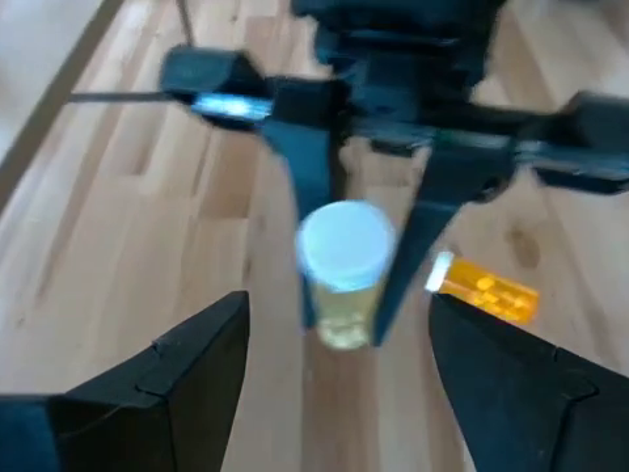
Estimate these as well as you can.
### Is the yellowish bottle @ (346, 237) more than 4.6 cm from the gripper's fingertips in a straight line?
no

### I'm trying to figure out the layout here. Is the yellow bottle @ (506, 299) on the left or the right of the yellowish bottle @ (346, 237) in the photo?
right

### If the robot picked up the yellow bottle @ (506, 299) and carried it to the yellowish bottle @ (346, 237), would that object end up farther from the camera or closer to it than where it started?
closer

